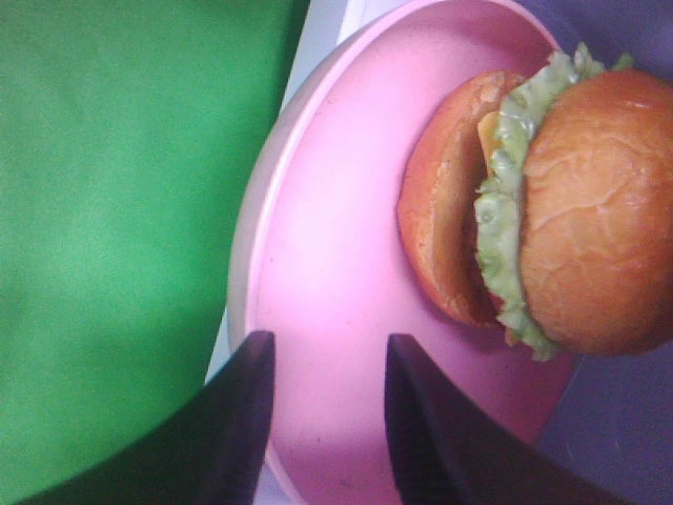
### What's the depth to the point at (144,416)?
0.206 meters.

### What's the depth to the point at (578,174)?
0.167 meters.

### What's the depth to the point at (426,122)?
0.200 meters.

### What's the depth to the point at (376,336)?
0.210 meters.

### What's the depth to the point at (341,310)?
0.198 meters.

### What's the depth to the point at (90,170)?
0.185 meters.

